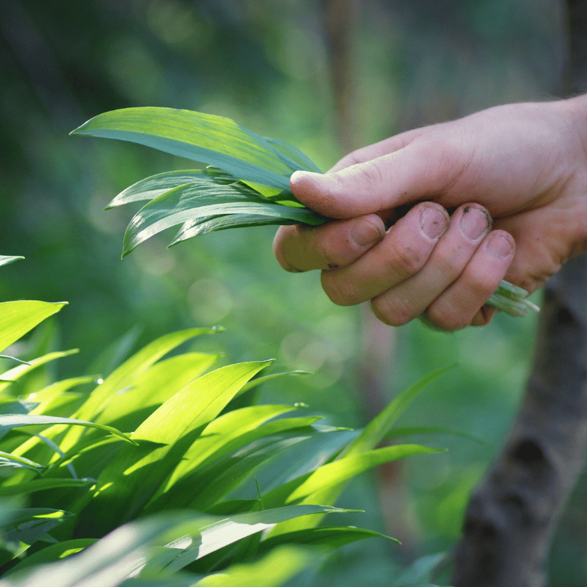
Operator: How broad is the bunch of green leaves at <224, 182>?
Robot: The estimated width of the bunch of green leaves at <224, 182> is 49 mm.
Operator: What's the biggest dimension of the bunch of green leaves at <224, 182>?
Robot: The estimated length of the bunch of green leaves at <224, 182> is 205 mm.
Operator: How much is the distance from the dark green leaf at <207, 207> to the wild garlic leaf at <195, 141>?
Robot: In the real scene, the dark green leaf at <207, 207> and the wild garlic leaf at <195, 141> are separated by 32 mm, point to point.
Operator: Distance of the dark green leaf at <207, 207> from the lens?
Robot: The dark green leaf at <207, 207> is at a depth of 295 mm.
